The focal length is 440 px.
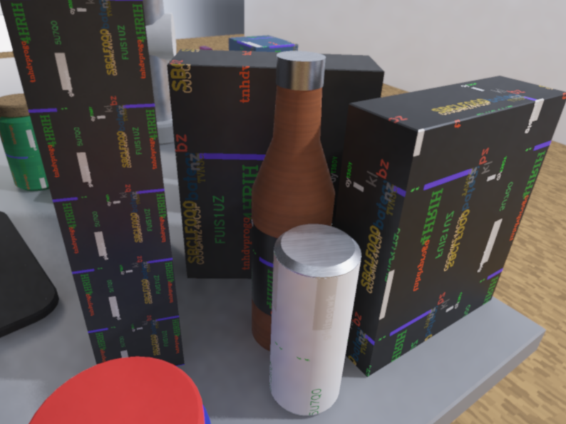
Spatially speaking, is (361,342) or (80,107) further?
(361,342)

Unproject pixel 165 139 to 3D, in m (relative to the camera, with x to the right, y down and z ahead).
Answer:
(-0.196, -0.120, 0.722)

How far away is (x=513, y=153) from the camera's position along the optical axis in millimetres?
314

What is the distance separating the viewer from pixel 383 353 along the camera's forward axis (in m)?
0.340

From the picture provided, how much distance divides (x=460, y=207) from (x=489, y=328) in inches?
6.06

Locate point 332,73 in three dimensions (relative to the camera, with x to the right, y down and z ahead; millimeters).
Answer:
(38, -107, 338)

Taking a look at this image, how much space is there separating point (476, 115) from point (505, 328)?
22.5 cm

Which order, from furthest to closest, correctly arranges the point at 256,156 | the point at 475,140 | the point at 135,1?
the point at 256,156 → the point at 475,140 → the point at 135,1

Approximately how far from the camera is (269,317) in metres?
0.343

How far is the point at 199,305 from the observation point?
1.329ft

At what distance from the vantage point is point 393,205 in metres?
0.269

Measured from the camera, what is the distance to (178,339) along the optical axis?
1.084ft

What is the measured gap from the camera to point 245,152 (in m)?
0.369

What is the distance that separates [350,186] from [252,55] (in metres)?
0.151

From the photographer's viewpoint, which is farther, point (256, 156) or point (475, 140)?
point (256, 156)

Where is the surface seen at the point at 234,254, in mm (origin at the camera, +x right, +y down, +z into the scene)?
(-47, 41, 423)

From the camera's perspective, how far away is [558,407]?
3.349ft

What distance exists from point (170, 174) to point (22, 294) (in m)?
0.284

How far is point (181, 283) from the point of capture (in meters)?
0.431

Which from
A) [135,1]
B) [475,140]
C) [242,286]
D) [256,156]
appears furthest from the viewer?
[242,286]

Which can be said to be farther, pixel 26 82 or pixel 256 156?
pixel 256 156

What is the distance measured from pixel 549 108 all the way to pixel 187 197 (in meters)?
0.295

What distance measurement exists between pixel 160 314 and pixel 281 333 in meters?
0.094
